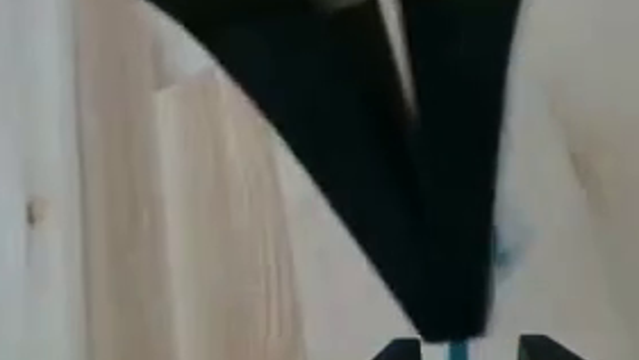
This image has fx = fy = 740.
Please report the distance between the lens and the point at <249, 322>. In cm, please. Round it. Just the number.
23
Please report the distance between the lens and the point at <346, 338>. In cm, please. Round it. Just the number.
21
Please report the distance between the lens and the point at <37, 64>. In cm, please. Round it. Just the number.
31
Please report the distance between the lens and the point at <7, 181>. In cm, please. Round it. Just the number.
30
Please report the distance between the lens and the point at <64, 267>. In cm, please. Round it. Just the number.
27
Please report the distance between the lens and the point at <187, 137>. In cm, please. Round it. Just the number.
26
